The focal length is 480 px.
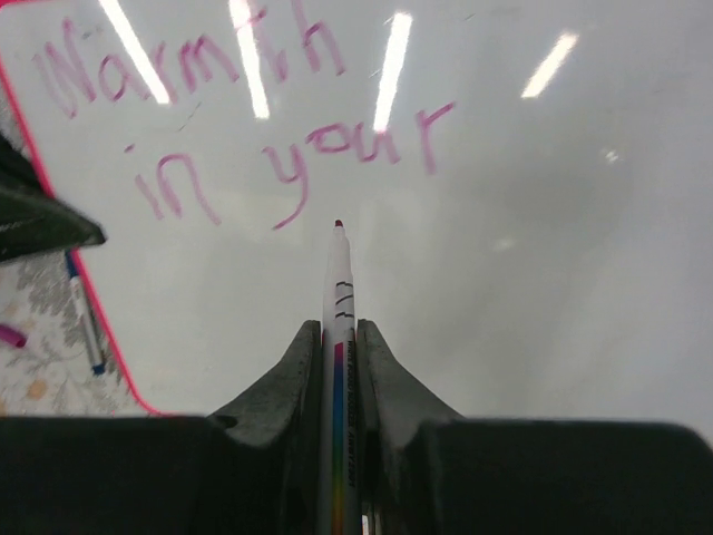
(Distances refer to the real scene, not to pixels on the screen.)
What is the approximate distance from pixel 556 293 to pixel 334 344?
167mm

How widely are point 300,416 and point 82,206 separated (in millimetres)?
279

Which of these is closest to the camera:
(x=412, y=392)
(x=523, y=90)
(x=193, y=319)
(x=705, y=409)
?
(x=412, y=392)

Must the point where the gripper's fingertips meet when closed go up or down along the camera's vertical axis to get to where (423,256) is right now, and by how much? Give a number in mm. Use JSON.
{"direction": "up", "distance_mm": 26}

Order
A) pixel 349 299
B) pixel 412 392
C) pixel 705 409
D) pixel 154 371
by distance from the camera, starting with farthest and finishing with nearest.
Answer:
pixel 154 371, pixel 705 409, pixel 349 299, pixel 412 392

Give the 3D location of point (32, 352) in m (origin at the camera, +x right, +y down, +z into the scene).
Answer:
(-0.311, 0.082, 0.448)

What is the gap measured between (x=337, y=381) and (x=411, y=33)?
164 mm

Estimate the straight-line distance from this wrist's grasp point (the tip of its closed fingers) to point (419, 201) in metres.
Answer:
0.113

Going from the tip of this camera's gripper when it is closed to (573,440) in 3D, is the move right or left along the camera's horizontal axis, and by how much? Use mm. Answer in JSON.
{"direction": "right", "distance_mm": 20}

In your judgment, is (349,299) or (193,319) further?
(193,319)

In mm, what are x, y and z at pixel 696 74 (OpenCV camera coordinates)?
(132, -75, 190)

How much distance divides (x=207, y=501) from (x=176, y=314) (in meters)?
0.312

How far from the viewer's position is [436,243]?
0.250 metres

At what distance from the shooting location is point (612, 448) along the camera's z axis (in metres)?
0.032

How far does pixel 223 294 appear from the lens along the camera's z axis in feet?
0.990

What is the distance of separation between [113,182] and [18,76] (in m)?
0.075

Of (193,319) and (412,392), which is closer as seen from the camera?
(412,392)

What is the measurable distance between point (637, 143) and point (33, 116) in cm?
31.6

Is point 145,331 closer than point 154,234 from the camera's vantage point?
No

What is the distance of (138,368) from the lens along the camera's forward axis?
35.7cm

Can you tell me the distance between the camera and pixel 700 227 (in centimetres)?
21.6

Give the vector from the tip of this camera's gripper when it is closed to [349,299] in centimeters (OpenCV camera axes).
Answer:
(0.3, -1.0, -0.2)

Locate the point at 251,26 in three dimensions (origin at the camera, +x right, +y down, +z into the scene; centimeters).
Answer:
(-4.9, -11.2, 22.2)

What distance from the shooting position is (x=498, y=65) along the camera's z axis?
20.5 centimetres

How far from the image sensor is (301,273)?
0.917ft

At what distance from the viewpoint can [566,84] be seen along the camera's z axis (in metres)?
0.202

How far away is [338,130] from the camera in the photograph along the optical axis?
9.24 inches
